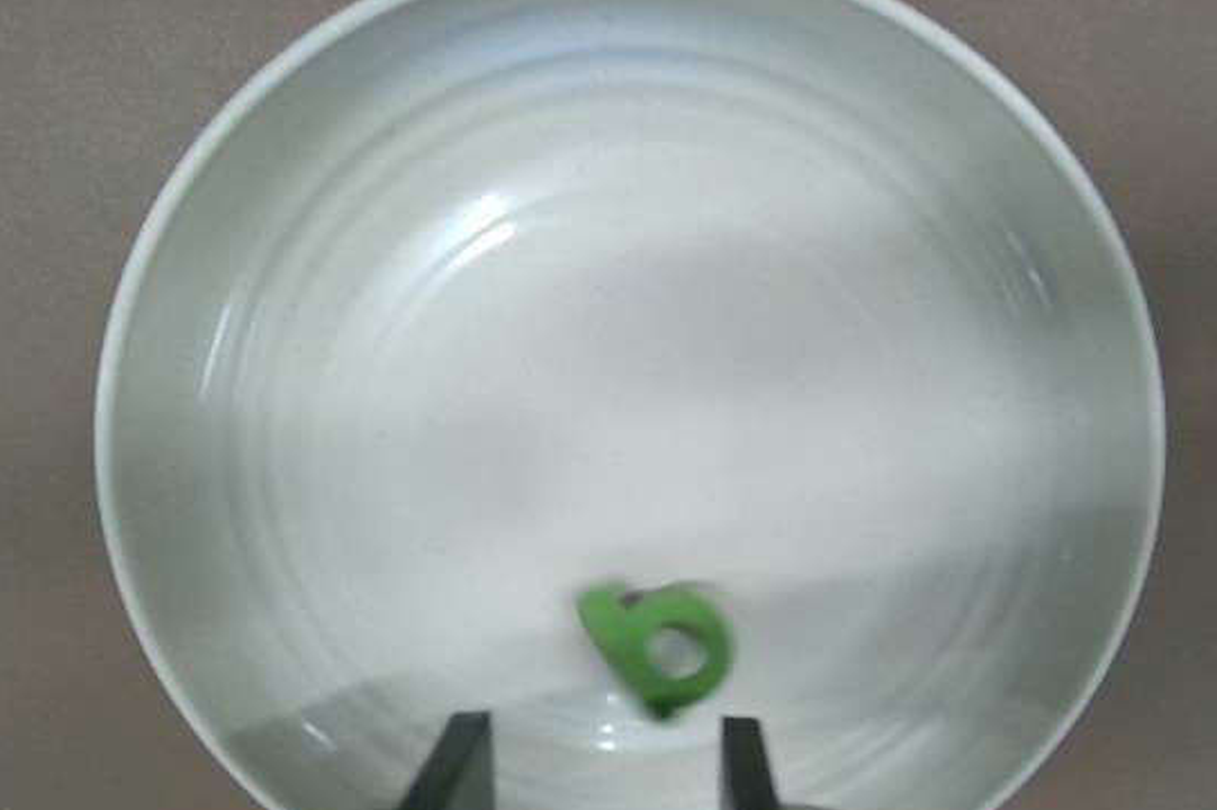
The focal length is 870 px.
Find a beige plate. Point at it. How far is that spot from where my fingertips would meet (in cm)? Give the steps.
Where the fingertips would meet: pixel (609, 768), depth ≈ 16.4 cm
Beige plate: pixel (617, 203), depth ≈ 16.5 cm
Ahead = object depth - fingertip depth = 16.5 - 16.4 = 0.1 cm
Right of the fingertips ≈ 0.1 cm
Down from the fingertips ≈ -10.7 cm
Distance = √(ahead² + right² + down²) = √(0.1² + 0.1² + (-10.7)²) = 10.7 cm
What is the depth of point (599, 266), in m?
0.168
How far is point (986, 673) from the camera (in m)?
0.186
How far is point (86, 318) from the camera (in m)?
0.175
